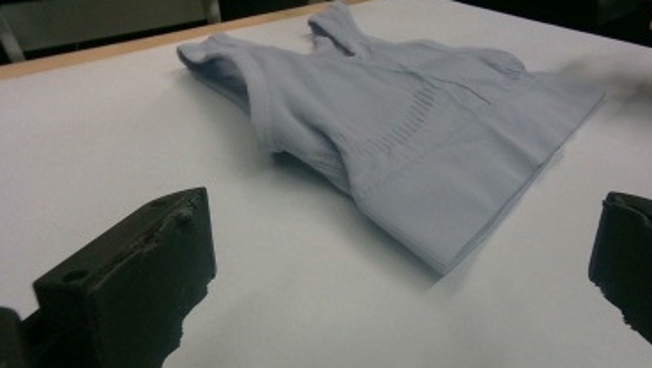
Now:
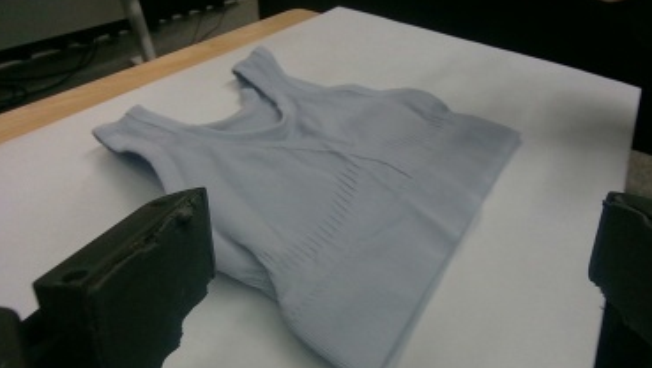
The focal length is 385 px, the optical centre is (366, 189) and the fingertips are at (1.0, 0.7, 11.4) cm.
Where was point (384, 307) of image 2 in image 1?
[460, 207]
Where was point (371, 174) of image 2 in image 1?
[449, 94]
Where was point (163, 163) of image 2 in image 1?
[244, 60]
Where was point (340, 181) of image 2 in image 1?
[416, 97]
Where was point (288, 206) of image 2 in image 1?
[363, 110]
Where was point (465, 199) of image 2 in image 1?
[547, 133]
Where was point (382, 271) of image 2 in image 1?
[459, 176]
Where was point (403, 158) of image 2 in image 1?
[482, 89]
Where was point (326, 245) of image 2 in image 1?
[400, 145]
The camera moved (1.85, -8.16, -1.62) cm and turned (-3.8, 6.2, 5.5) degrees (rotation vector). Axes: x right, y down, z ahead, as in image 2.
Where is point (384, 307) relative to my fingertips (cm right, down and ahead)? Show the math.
Match in image 1: (460, 207)
Lens distortion: small
With the camera's turn undone = (460, 207) rotated by (3.8, -6.2, -5.5) degrees = (417, 174)
Shift in y = 174 - 307 = -133 px
Pixels from centre = 174 - 189 = -15 px
Depth = (focal length · move down - pixels from centre · move ahead) / shift = (385 · (-8.16) - (-15) · (-1.62)) / (-133) = (-3141.6 - 24.3) / (-133) = -3165.9 / (-133) = 23.8 cm
Right of the camera = (x - centre x) · depth / focal length = (384 - 366) · 23.8 / 385 = 1.1 cm
Down from the camera = (y - centre y) · depth / focal length = (307 - 189) · 23.8 / 385 = 7.3 cm
From the fingertips = (right, down, depth) - fingertips = (1.1, 7.3, 23.8) - (1.0, 0.7, 11.4) = (0.1, 6.6, 12.4) cm
Between the fingers? no
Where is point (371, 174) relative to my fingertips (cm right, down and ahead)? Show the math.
Match in image 1: (449, 94)
Lens distortion: small
With the camera's turn undone = (449, 94) rotated by (3.8, -6.2, -5.5) degrees = (397, 63)
Shift in y = 63 - 174 = -111 px
Pixels from centre = 63 - 189 = -126 px
Depth = (focal length · move down - pixels from centre · move ahead) / shift = (385 · (-8.16) - (-126) · (-1.62)) / (-111) = (-3141.6 - 204.12) / (-111) = -3345.72 / (-111) = 30.1 cm
Right of the camera = (x - centre x) · depth / focal length = (371 - 366) · 30.1 / 385 = 0.4 cm
Down from the camera = (y - centre y) · depth / focal length = (174 - 189) · 30.1 / 385 = -1.2 cm
From the fingertips = (right, down, depth) - fingertips = (0.4, -1.2, 30.1) - (1.0, 0.7, 11.4) = (-0.6, -1.9, 18.7) cm
Between the fingers? no
